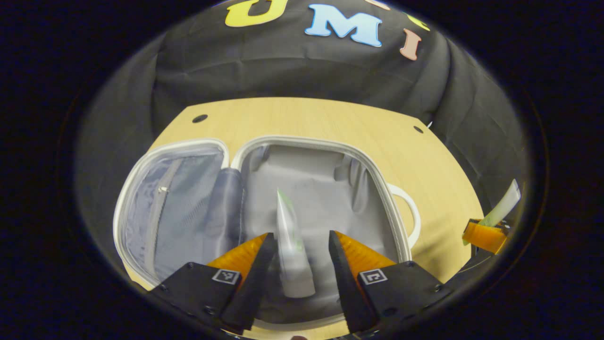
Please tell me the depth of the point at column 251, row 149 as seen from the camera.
24.0 centimetres
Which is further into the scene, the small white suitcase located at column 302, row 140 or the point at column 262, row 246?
the small white suitcase located at column 302, row 140
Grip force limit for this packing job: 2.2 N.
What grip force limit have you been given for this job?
2.2 N
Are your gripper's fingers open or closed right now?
Open
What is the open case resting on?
A light wooden table
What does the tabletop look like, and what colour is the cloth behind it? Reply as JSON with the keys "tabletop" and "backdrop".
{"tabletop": "light wood", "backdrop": "black"}
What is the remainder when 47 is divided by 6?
The remainder is 5, since 6 times 7 is 42.
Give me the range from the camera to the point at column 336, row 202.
25.1 centimetres
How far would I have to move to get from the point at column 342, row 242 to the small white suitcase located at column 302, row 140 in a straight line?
17.5 centimetres
